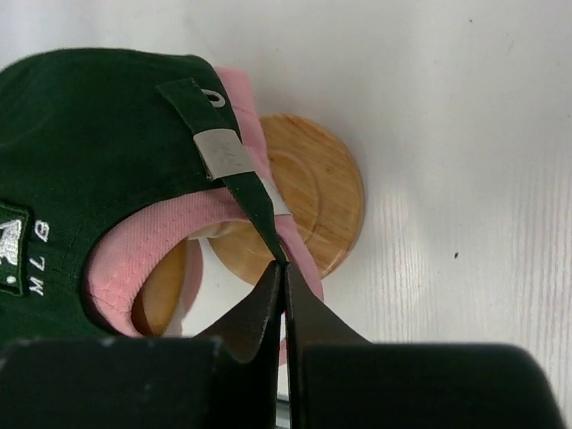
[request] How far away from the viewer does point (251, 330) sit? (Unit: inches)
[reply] 3.3 inches
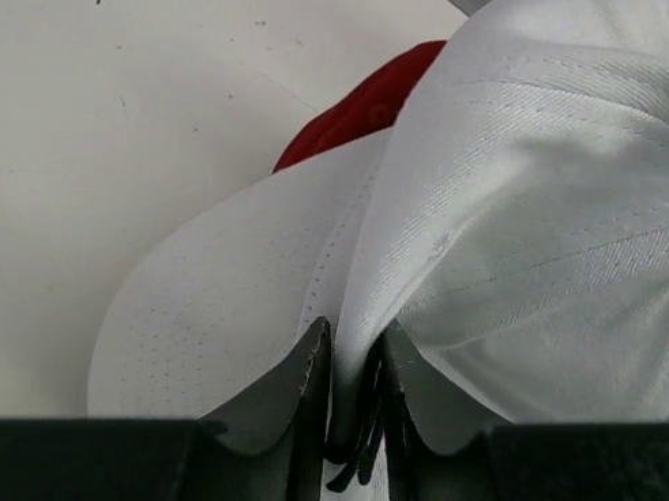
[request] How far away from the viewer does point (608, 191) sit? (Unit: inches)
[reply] 5.9 inches
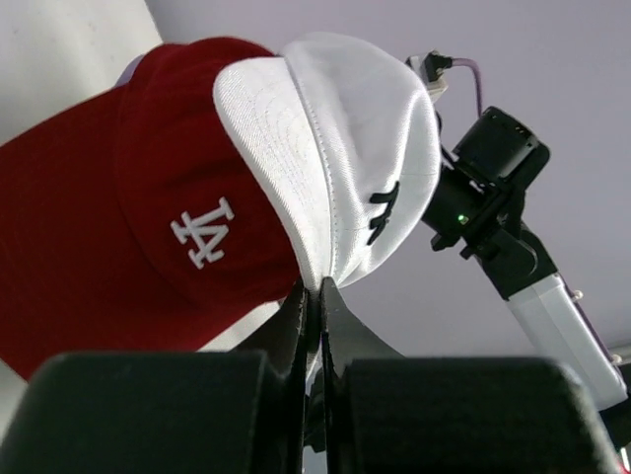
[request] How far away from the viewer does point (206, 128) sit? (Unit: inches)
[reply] 6.6 inches
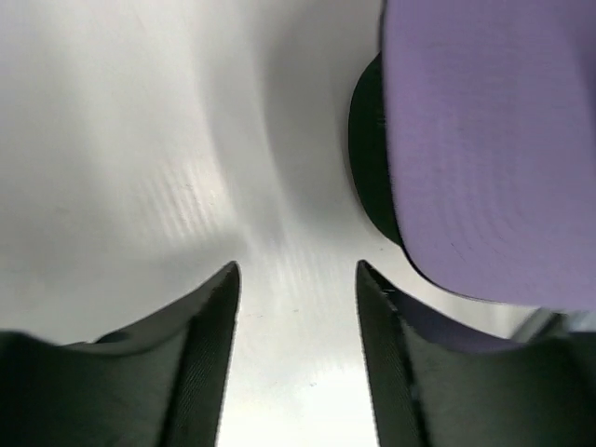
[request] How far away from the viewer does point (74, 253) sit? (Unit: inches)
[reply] 5.1 inches
